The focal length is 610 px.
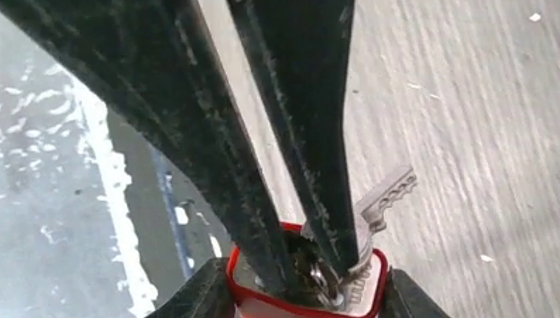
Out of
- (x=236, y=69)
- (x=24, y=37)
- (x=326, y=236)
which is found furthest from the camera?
(x=24, y=37)

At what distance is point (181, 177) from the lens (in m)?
0.37

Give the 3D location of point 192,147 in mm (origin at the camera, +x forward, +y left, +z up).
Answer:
(86, 12, 1)

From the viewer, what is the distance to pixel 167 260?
15.24 inches

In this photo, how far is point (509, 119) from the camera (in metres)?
0.23

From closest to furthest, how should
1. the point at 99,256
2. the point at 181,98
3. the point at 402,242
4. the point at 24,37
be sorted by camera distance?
the point at 181,98
the point at 402,242
the point at 99,256
the point at 24,37

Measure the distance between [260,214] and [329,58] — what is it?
0.102 feet

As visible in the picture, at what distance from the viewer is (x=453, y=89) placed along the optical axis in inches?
9.75

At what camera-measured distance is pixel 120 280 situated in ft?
1.40

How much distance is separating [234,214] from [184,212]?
280mm

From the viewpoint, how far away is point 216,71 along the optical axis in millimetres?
80

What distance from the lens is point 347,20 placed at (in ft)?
0.26

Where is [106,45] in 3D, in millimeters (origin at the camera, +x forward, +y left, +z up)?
(71, 19, 13)

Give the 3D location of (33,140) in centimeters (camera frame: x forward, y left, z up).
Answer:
(48.8, 19.0, 1.3)

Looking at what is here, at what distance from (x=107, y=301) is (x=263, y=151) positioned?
7.69 inches

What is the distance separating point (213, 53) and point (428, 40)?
192 mm

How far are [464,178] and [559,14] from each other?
7.1 cm

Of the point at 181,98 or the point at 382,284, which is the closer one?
the point at 181,98

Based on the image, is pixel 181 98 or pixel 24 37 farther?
pixel 24 37

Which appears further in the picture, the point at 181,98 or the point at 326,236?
the point at 326,236

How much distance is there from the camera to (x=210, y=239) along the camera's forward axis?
35.9cm

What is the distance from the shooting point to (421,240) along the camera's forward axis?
26.4cm

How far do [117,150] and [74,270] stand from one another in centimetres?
11.8
